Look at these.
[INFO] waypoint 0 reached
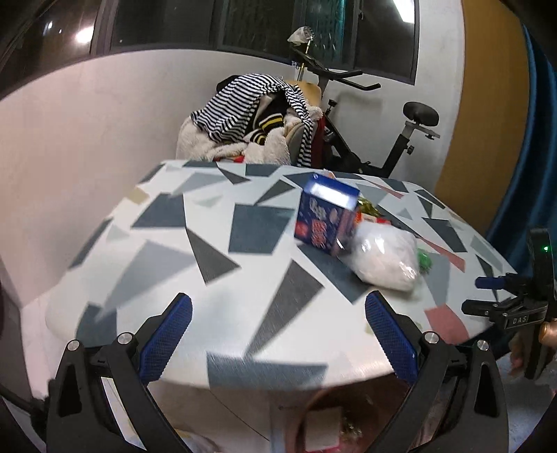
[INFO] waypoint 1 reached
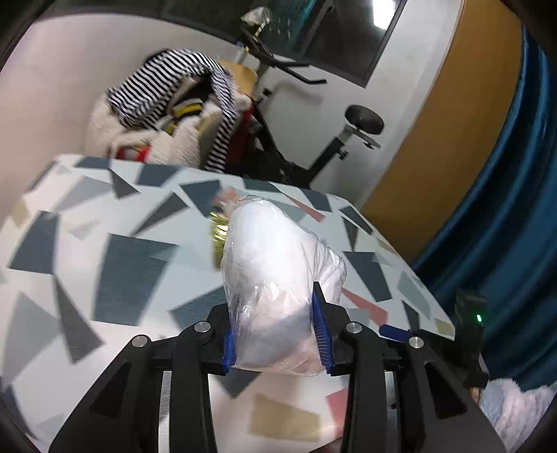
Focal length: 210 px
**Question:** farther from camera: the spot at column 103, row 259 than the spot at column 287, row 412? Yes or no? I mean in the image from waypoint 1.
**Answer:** yes

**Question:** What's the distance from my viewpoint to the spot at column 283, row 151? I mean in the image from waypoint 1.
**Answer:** It's about 1326 mm away.

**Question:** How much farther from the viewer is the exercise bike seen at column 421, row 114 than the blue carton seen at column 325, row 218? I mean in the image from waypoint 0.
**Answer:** It's 444 mm deeper.

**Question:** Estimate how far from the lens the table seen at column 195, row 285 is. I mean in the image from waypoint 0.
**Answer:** It's 245 mm away.

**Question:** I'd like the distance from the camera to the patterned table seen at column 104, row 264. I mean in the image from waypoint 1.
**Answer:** The depth is 219 mm.

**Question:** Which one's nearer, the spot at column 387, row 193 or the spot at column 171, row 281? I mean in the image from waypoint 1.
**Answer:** The spot at column 171, row 281 is closer.

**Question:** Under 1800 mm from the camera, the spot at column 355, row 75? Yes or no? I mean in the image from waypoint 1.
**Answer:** yes

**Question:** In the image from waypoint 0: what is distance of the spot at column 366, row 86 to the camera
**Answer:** It's 1088 mm away.

